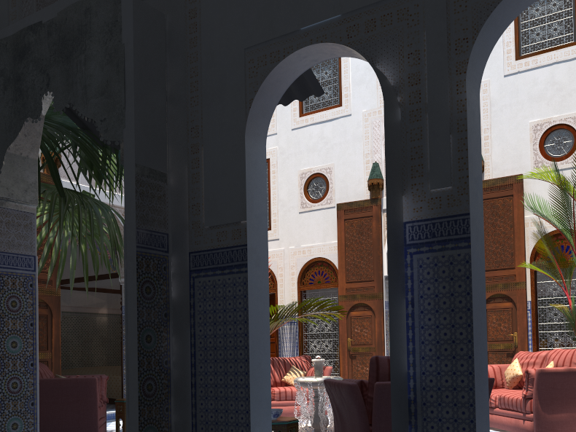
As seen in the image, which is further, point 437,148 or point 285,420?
point 285,420

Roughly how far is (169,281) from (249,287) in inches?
24.7

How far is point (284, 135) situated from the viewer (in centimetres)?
879

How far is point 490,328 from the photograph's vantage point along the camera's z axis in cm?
670

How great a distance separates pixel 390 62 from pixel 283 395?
469 cm

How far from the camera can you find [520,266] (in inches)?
244

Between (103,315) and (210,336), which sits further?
(103,315)

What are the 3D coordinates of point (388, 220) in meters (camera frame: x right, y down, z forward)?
(0.37, 0.02, 2.38)

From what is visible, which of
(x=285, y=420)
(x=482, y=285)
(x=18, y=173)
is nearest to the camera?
(x=482, y=285)

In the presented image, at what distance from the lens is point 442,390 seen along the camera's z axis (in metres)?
2.27

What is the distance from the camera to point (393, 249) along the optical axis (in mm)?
2383

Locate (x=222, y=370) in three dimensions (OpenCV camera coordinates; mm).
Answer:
(-302, 705, 2877)

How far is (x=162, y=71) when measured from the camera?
3.35m

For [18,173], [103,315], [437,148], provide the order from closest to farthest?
[437,148] < [18,173] < [103,315]

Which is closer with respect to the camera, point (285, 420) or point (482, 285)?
point (482, 285)

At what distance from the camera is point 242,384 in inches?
110

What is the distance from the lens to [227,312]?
291 cm

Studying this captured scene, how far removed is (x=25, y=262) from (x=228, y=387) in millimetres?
1610

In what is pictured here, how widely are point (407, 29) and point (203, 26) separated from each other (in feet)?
3.54

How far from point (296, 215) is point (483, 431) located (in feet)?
21.2

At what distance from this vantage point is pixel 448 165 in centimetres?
242

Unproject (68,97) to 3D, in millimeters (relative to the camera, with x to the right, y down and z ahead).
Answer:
(-1070, -565, 3322)

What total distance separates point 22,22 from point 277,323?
169 inches
